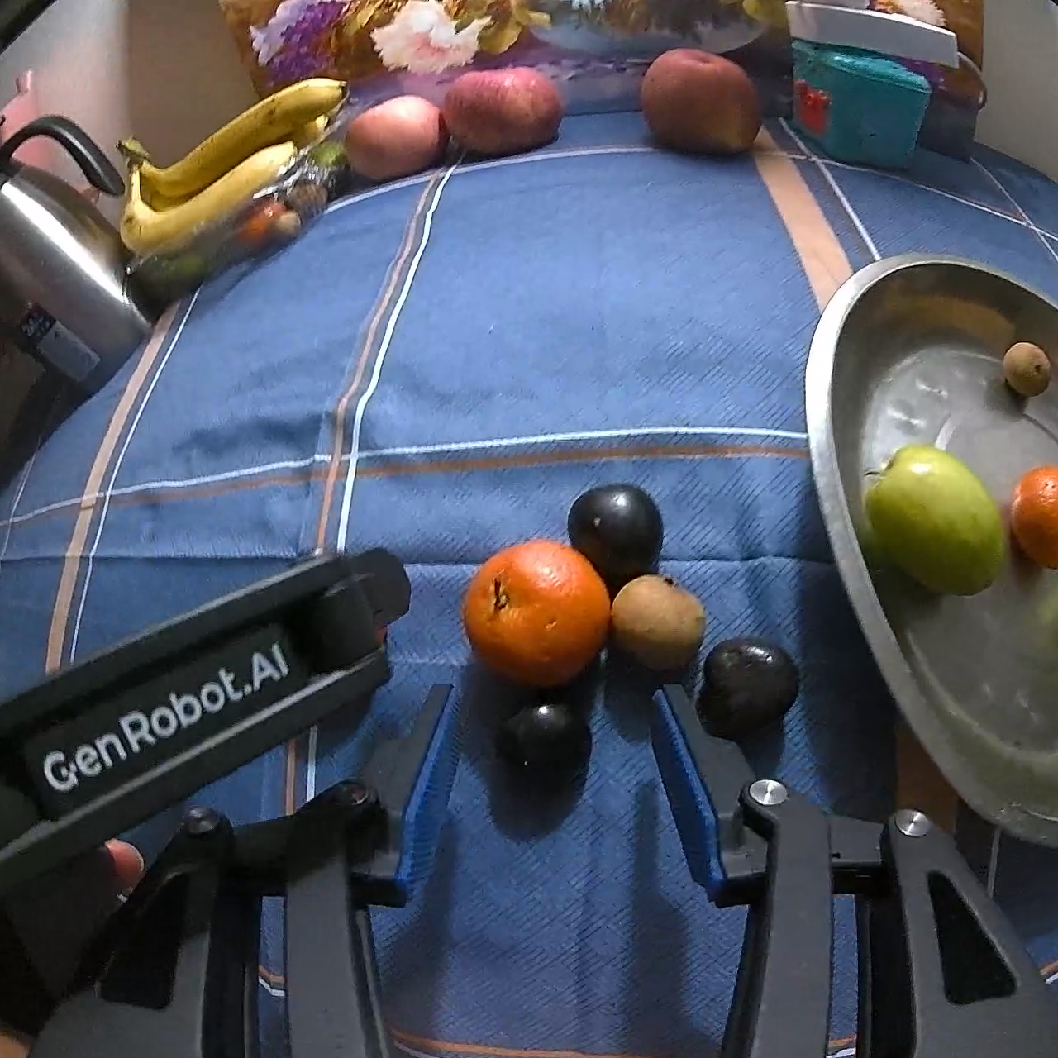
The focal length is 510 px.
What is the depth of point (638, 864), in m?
0.127
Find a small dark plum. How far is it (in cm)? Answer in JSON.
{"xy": [543, 736], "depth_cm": 12.7}
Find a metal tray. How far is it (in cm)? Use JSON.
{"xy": [826, 463], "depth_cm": 12.2}
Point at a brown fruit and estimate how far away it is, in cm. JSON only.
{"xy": [657, 632], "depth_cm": 12.9}
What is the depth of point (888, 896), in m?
0.054
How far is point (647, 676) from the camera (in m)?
0.144
